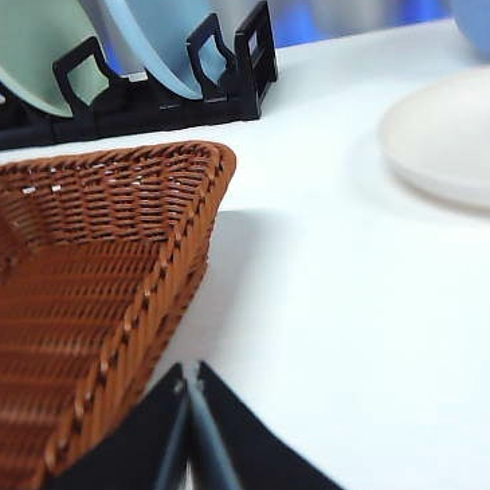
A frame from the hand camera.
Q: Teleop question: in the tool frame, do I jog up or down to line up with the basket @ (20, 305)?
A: Go down.
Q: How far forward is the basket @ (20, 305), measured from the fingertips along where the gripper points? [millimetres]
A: Roughly 247 millimetres ahead of the tips.
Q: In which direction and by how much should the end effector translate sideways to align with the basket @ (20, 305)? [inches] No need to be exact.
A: Roughly 4 inches left for the basket @ (20, 305).
